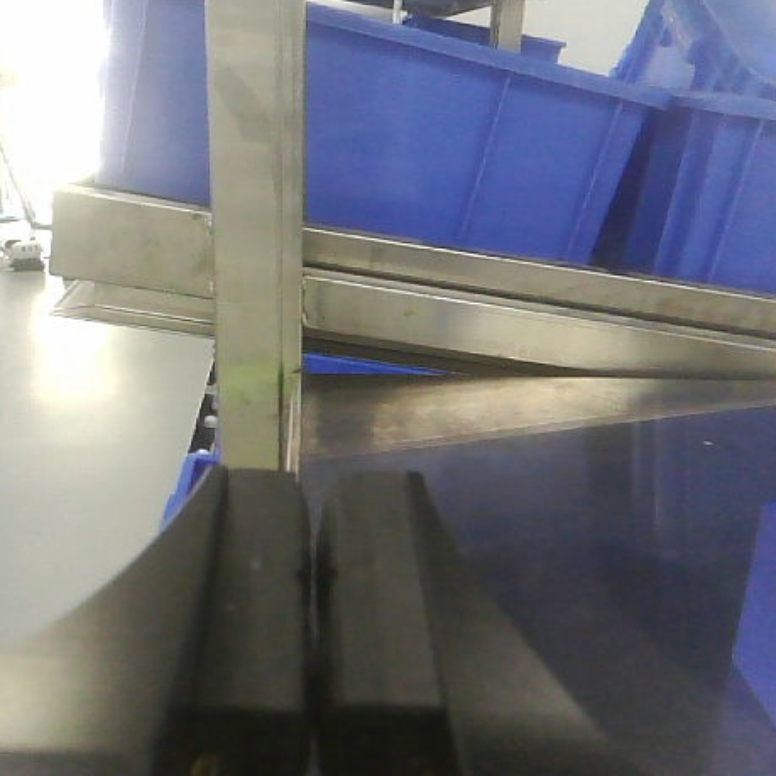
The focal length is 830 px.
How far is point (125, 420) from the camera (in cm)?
216.9
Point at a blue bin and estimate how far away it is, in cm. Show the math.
Location: (744, 196)
Edge pixels: (732, 287), (761, 100)
Size in the image = √((761 − 732)² + (287 − 100)²) = 189 px
Actual size ≈ 14.6 cm
Distance = focal length × actual size ÷ size in the image = 830 × 14.6 ÷ 189 = 64.1 cm
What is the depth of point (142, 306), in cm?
64.8
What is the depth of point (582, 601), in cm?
35.6
